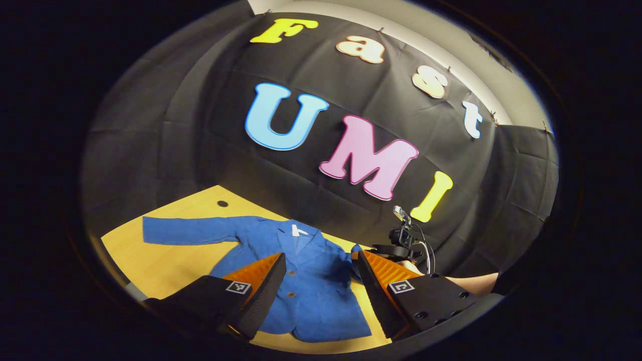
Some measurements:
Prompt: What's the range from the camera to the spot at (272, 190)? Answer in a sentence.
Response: From the lens, the spot at (272, 190) is about 26.6in away.

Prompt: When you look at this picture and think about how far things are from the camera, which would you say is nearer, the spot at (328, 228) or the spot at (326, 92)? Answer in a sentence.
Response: Of the spot at (328, 228) and the spot at (326, 92), nearest the camera position is the spot at (326, 92).

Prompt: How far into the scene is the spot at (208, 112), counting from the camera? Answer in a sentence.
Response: The spot at (208, 112) lies at roughly 20.6in from the camera.

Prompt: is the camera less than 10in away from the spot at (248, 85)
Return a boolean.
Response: False

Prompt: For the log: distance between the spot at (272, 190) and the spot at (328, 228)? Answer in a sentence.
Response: The spot at (272, 190) and the spot at (328, 228) sit about 13.1in from each other.

